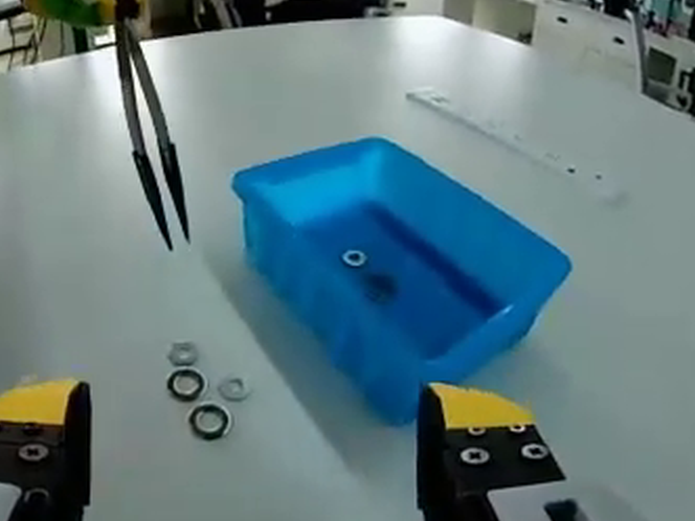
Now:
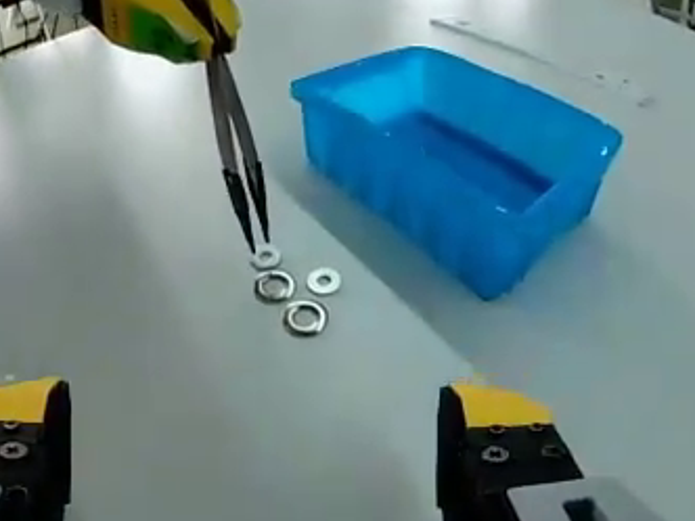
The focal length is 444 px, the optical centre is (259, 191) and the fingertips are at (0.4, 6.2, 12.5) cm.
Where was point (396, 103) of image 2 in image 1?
[345, 196]
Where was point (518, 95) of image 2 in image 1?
[470, 206]
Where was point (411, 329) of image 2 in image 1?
[315, 447]
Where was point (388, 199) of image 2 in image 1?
[314, 308]
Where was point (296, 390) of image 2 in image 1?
[192, 489]
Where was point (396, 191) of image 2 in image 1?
[323, 303]
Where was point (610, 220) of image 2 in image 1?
[553, 335]
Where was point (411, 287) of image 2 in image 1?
[322, 404]
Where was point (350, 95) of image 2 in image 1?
[294, 190]
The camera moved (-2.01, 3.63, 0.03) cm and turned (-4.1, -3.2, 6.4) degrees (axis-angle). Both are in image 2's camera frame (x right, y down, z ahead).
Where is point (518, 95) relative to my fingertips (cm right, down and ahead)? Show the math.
Same point in image 1: (470, 206)
Lens distortion: too large to triangulate
Depth ≈ 23.9 cm
Right of the camera ≈ 16.2 cm
Down from the camera ≈ -6.0 cm
From the fingertips = (right, down, depth) − fingertips = (16.2, -6.0, 23.9) − (0.4, 6.2, 12.5) = (15.8, -12.2, 11.4) cm
Between the fingers? no
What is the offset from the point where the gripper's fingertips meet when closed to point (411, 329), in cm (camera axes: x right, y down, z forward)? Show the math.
Same point in image 1: (315, 447)
Lens distortion: too large to triangulate
Depth ≈ 17.6 cm
Right of the camera ≈ 6.5 cm
Down from the camera ≈ 5.9 cm
From the fingertips = (right, down, depth) − fingertips = (6.5, 5.9, 17.6) − (0.4, 6.2, 12.5) = (6.1, -0.3, 5.1) cm
Between the fingers? no
